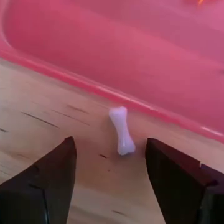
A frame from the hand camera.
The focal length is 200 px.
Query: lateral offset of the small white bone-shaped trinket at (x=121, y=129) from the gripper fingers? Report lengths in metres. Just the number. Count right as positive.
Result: 0.004
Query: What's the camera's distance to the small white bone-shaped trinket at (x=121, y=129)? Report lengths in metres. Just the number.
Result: 0.107
